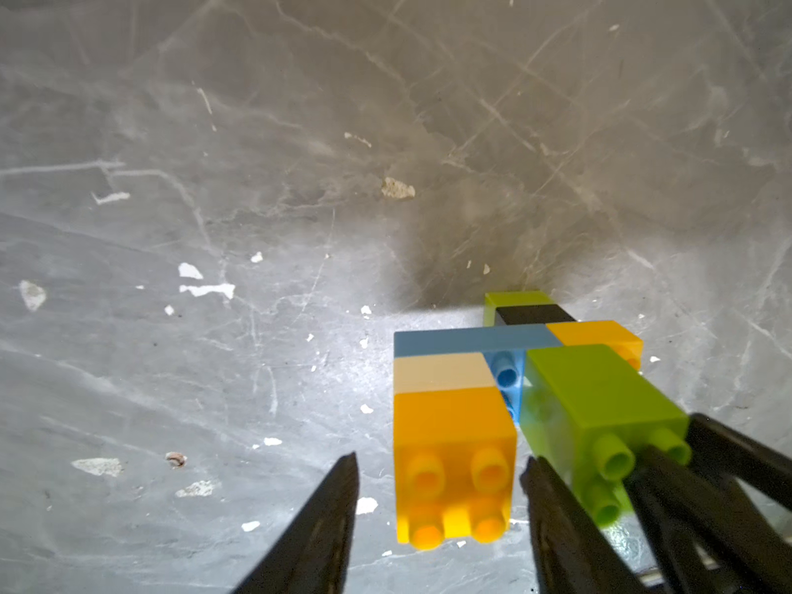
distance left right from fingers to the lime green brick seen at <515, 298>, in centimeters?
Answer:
Estimate: 4.0 centimeters right.
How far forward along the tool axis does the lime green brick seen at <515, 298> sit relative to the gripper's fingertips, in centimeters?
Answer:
8.6 centimeters more.
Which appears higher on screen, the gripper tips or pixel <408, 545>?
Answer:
In the picture, the gripper tips appear higher than pixel <408, 545>.
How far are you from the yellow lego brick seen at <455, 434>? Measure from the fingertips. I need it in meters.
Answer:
The yellow lego brick seen at <455, 434> is 0.017 meters away.
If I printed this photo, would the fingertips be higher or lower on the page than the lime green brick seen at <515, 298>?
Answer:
In the photo, the fingertips appear lower than the lime green brick seen at <515, 298>.
